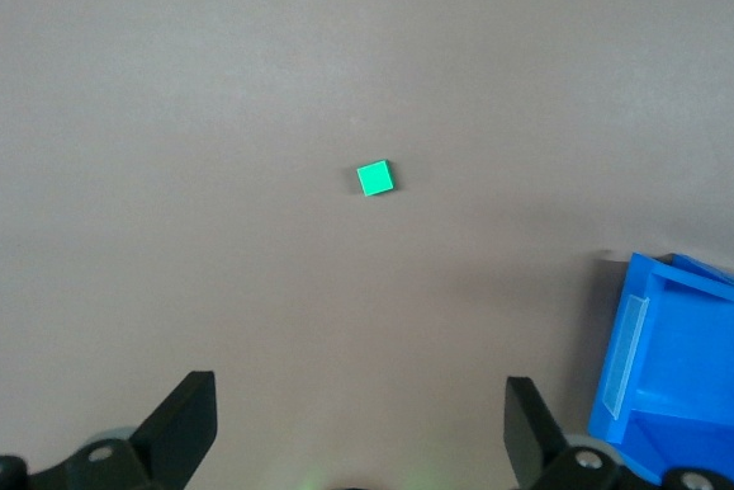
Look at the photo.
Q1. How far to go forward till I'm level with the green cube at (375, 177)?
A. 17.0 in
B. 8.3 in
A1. A.

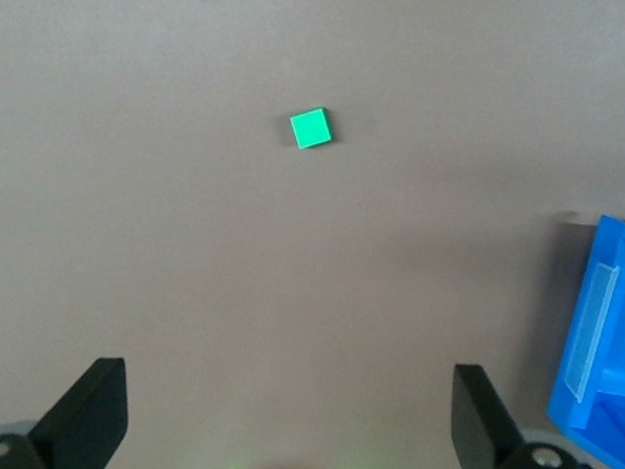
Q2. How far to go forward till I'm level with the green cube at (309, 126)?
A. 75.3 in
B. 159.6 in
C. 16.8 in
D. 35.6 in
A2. C.

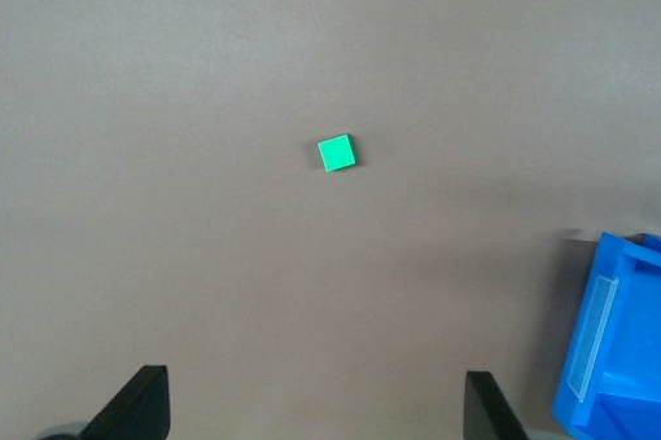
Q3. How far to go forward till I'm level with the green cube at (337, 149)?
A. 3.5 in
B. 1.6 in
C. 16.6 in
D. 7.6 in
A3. C.

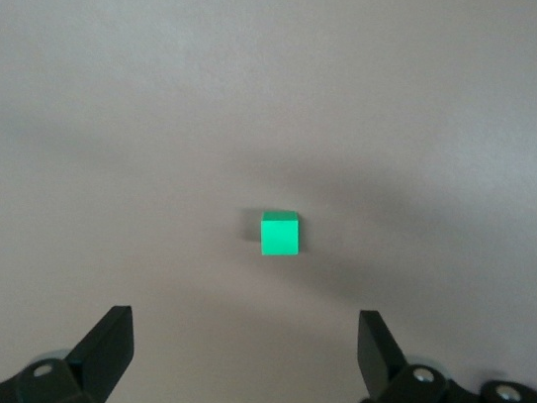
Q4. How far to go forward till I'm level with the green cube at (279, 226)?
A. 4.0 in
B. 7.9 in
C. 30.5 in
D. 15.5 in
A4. B.

